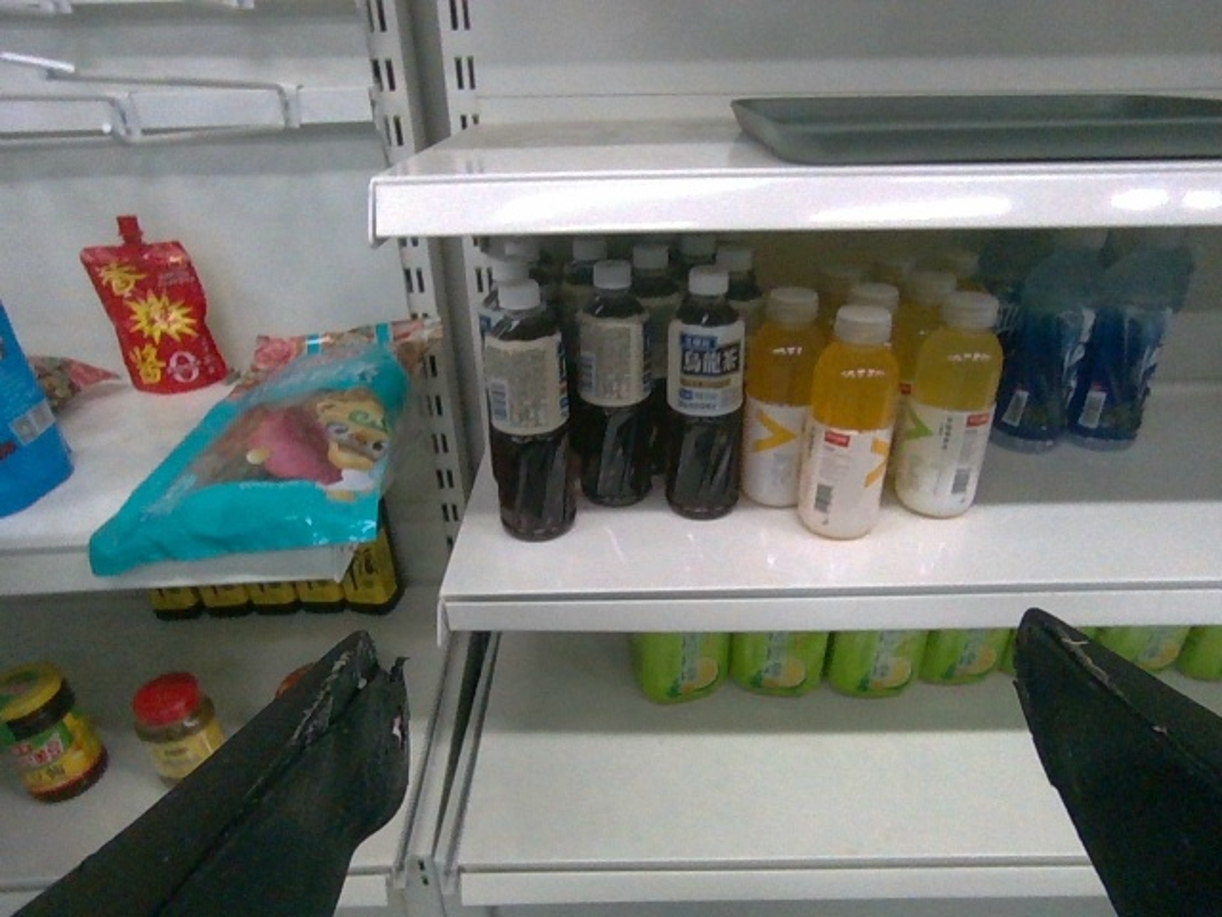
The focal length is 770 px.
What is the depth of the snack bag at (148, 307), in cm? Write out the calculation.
Physical span ≈ 9.3 cm
Endpoints: (113, 322), (201, 285)
Span in pixels = √((201 − 113)² + (322 − 285)²) = 95 px
Distance from the camera = focal length × physical span / span in pixels = 770 × 9.3 / 95 = 75.4 cm
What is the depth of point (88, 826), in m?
0.719
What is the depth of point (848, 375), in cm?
57.6
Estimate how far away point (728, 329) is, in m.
0.590
